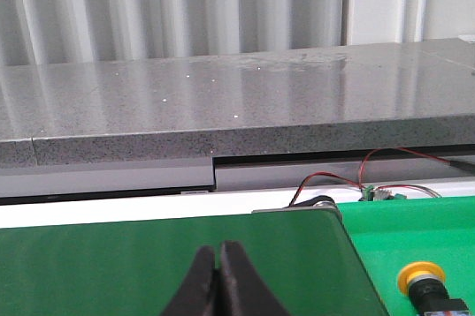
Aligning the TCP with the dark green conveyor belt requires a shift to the left.
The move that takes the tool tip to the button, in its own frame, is 16.0 cm right, 15.0 cm down and 16.9 cm forward.
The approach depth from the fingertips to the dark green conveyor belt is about 16.8 cm.
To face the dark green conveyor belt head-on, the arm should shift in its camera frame down.
